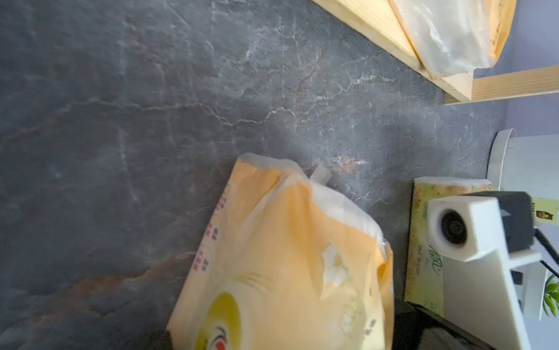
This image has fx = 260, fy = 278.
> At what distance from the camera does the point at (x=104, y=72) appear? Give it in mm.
85 millimeters
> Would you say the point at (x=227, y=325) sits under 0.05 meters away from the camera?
no
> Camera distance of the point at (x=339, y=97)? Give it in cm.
16.1 centimeters
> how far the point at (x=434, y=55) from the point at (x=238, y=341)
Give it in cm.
17.6 centimeters
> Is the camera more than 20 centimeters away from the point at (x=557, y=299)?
yes
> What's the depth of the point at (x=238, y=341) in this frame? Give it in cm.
7.5 centimeters
